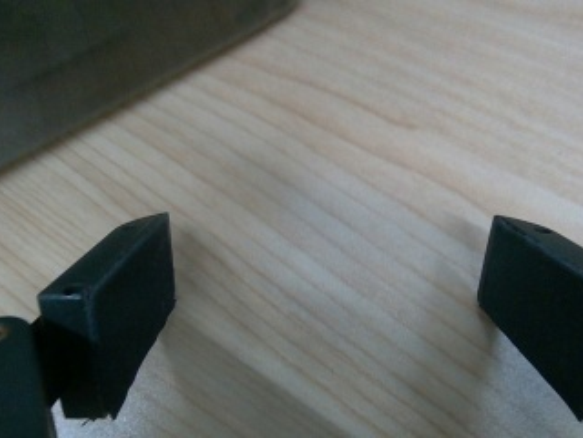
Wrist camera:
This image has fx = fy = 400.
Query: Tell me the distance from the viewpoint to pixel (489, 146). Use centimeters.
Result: 12.7
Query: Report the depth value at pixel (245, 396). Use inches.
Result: 3.6
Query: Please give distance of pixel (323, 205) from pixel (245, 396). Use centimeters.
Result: 5.5
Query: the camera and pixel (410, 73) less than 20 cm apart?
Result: Yes.
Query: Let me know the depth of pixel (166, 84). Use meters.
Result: 0.139
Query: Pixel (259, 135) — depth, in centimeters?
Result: 12.8
